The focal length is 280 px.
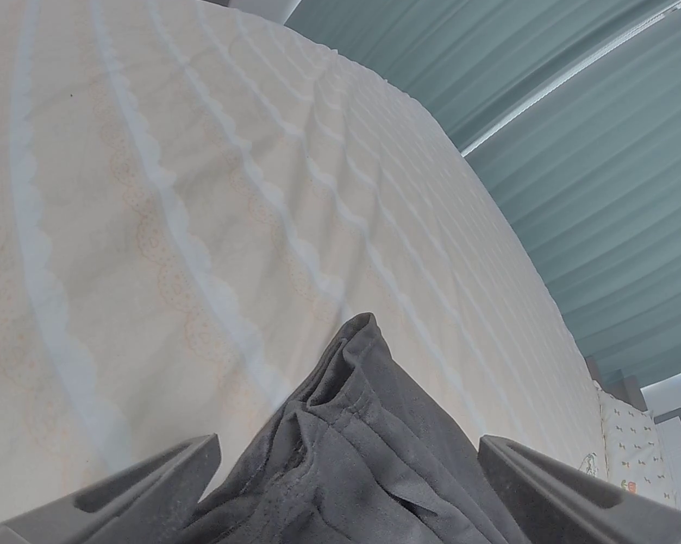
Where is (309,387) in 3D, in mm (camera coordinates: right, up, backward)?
(-17, -63, -146)

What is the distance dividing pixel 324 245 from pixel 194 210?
0.319 feet

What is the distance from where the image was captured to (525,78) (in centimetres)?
110.8

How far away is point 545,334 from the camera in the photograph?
64.5 centimetres

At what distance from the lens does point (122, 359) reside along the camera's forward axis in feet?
0.319

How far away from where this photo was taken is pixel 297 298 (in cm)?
17.5

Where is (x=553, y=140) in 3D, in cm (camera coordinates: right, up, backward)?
(104.6, 68.7, -114.1)

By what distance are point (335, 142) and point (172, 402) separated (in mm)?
311

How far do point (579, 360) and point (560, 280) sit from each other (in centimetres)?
52.3

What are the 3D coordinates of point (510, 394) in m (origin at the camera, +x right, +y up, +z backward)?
(0.225, -0.157, -0.314)

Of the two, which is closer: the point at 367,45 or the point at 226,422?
the point at 226,422

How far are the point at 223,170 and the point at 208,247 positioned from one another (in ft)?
0.229

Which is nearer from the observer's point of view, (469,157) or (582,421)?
(582,421)

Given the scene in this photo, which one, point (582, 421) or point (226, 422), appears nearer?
point (226, 422)

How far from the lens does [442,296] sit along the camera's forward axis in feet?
1.011

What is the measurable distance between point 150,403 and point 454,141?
168.6cm

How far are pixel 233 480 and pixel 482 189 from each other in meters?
1.202

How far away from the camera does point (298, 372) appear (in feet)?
0.486

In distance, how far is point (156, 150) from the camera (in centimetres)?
16.0

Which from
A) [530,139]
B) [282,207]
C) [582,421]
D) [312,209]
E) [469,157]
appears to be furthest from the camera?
[469,157]

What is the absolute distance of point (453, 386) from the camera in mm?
236

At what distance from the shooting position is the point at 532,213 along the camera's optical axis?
1311 mm

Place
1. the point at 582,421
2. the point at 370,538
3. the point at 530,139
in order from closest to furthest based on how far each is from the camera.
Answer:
the point at 370,538, the point at 582,421, the point at 530,139
